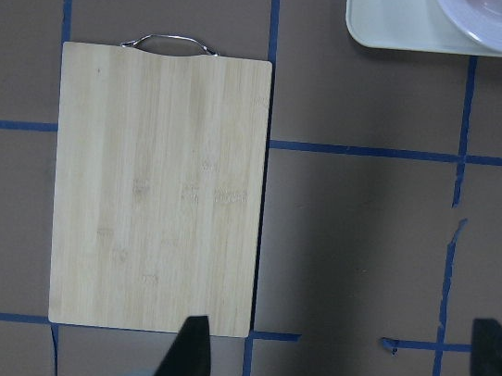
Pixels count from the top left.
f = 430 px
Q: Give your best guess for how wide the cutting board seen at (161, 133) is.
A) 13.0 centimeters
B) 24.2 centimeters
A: B
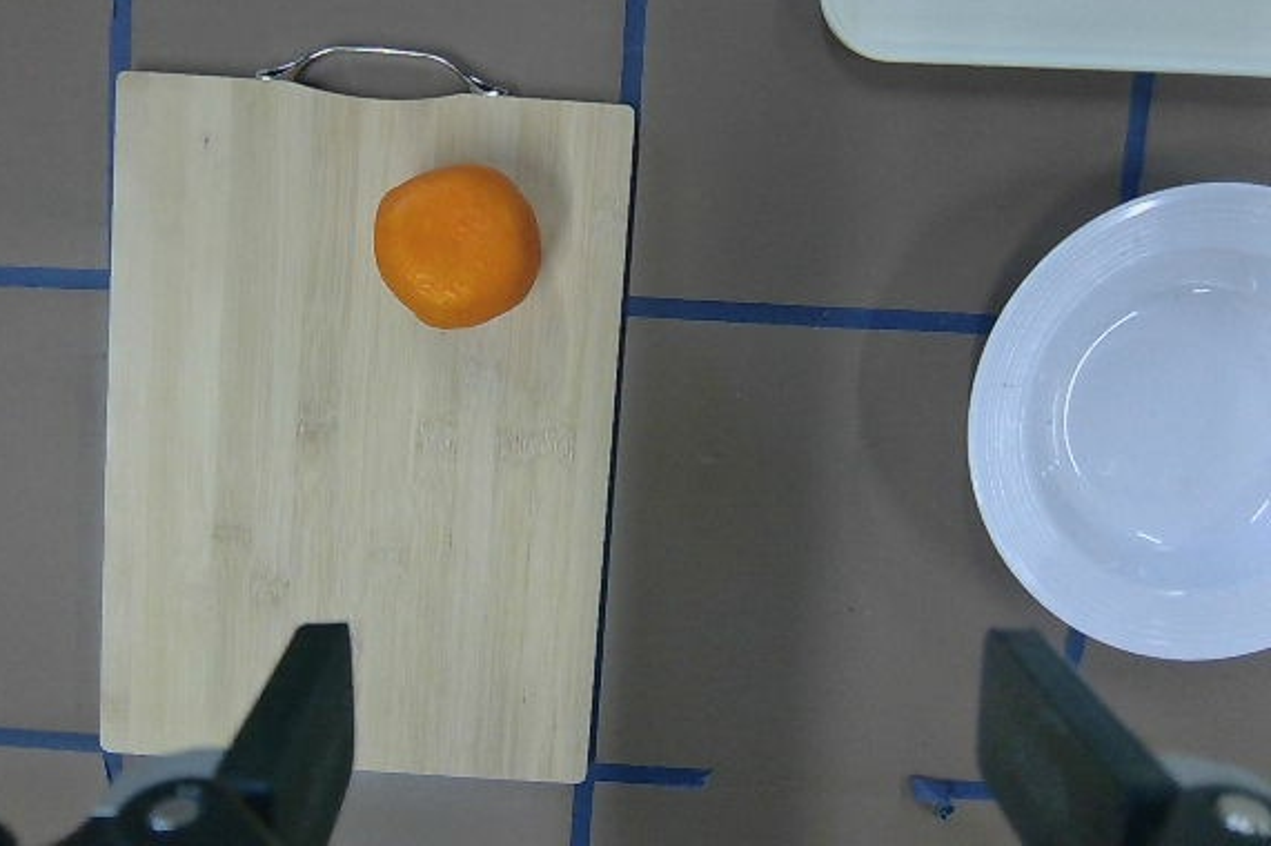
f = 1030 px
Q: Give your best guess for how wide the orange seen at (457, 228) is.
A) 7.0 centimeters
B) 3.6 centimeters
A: A
